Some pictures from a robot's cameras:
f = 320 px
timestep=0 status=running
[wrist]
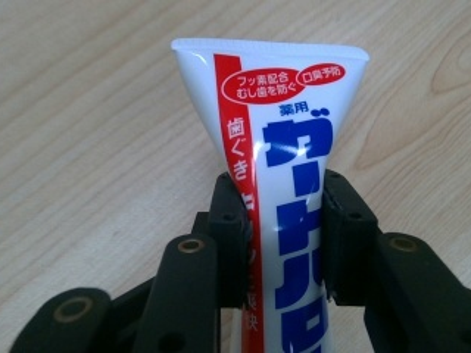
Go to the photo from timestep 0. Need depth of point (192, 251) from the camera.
Measured from the camera, point (192, 251) is 6.8 centimeters away.
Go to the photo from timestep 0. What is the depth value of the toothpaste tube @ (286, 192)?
The distance from the camera to the toothpaste tube @ (286, 192) is 8.3 centimeters.
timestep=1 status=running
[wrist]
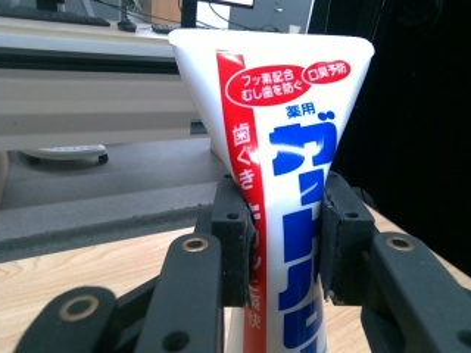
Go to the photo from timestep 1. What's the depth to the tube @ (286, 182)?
From where the picture was taken, the tube @ (286, 182) is about 8.3 centimeters away.
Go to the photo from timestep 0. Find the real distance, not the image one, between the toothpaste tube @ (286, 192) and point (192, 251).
The toothpaste tube @ (286, 192) and point (192, 251) sit about 3.0 centimeters from each other.
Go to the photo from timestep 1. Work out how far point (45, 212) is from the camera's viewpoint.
The estimated depth of point (45, 212) from the camera is 134.5 centimeters.
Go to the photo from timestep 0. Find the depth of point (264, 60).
In camera coordinates, point (264, 60) has a depth of 8.3 centimeters.
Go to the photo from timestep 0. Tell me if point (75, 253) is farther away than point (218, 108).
yes
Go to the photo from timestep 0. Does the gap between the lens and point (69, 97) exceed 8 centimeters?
yes
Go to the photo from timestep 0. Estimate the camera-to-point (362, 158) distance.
Point (362, 158) lies at roughly 14.7 centimeters from the camera.
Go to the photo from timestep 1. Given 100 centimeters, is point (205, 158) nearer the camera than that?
no
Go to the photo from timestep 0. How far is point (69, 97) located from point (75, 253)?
The 3D distance between point (69, 97) and point (75, 253) comes to 7.1 centimeters.
